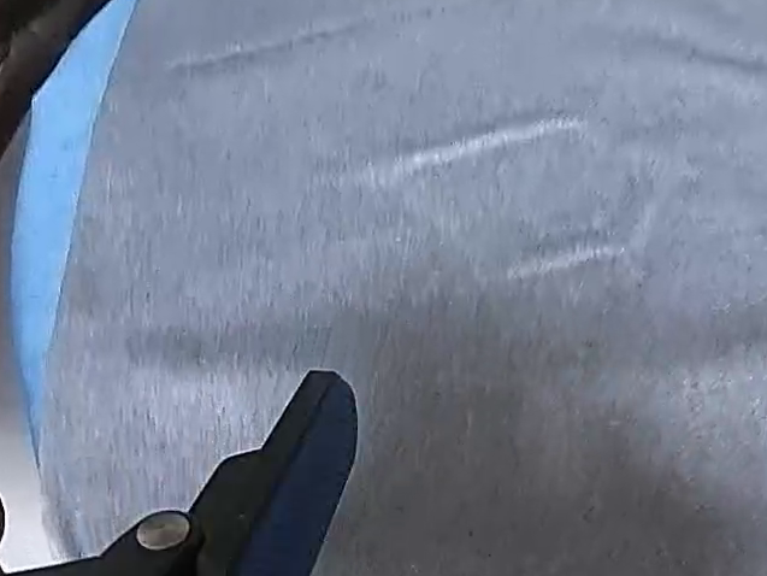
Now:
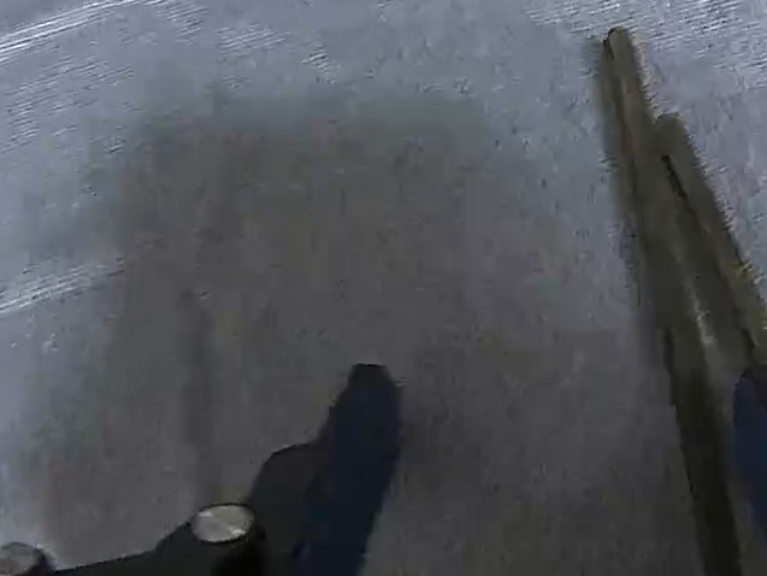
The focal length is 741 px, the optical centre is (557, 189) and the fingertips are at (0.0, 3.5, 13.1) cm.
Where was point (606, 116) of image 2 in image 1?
out of view
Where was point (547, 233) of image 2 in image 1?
out of view
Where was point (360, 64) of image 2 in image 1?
[709, 172]
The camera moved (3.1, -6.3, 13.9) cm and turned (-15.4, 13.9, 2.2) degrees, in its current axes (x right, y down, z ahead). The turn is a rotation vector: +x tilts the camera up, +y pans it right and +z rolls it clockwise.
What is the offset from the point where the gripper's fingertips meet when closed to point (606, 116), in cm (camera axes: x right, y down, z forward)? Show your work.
In image 1: out of view, so can't triangulate
Estimated depth: about 16.3 cm
Right of the camera = (x - centre x) * depth / focal length = (606 - 557) * 16.3 / 741 = 1.1 cm
Down from the camera = (y - centre y) * depth / focal length = (116 - 189) * 16.3 / 741 = -1.6 cm
From the fingertips = (right, down, depth) - fingertips = (1.1, -1.6, 16.3) - (0.0, 3.5, 13.1) = (1.1, -5.1, 3.2) cm
If I closed now, would that point be between the fingertips? no
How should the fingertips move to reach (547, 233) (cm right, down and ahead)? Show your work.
In image 1: out of view, so can't triangulate
Estimated depth: about 14.9 cm
Right of the camera = (x - centre x) * depth / focal length = (547 - 557) * 14.9 / 741 = -0.2 cm
Down from the camera = (y - centre y) * depth / focal length = (233 - 189) * 14.9 / 741 = 0.9 cm
From the fingertips = (right, down, depth) - fingertips = (-0.2, 0.9, 14.9) - (0.0, 3.5, 13.1) = (-0.2, -2.6, 1.8) cm
If I closed now, would that point be between the fingertips? no
